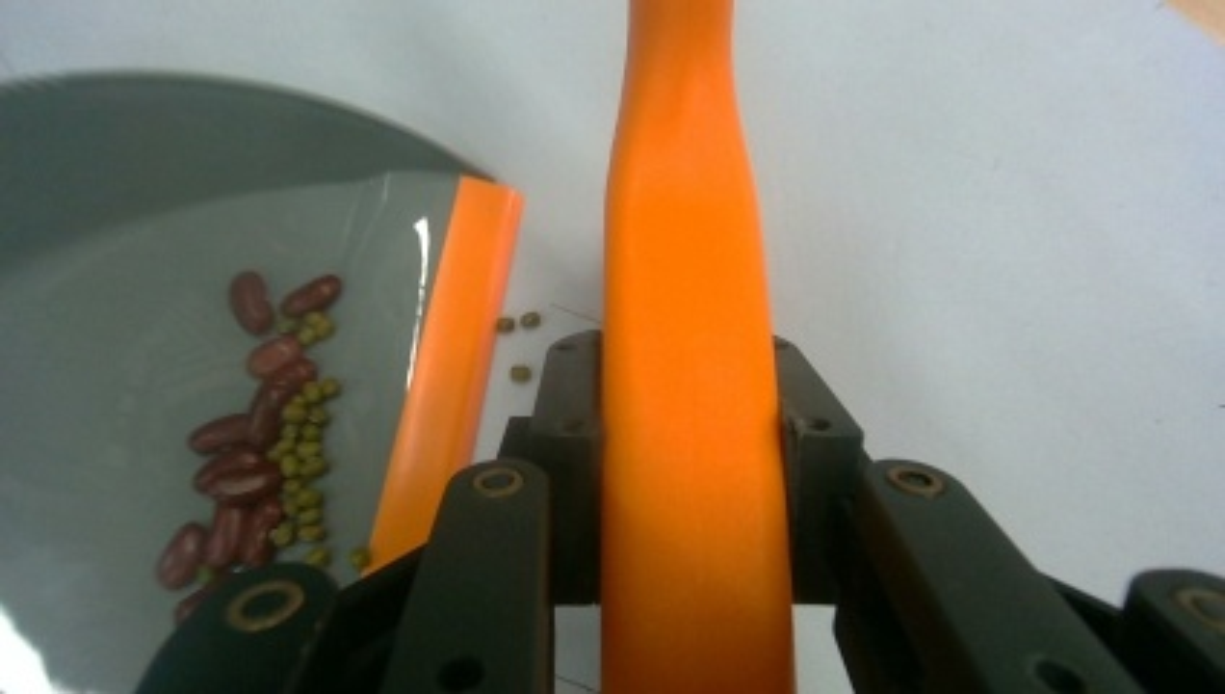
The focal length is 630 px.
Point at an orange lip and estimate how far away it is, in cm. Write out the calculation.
Location: (455, 360)
Endpoints: (412, 372), (482, 389)
Apparent size = √((482 − 412)² + (389 − 372)²) = 72 px
True size ≈ 1.7 cm
Depth = focal length × true size / apparent size = 630 × 1.7 / 72 = 14.9 cm
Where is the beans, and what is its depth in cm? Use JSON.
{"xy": [267, 420], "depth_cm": 14.2}
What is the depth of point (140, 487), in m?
0.145
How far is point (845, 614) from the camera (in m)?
0.076
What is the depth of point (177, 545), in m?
0.135
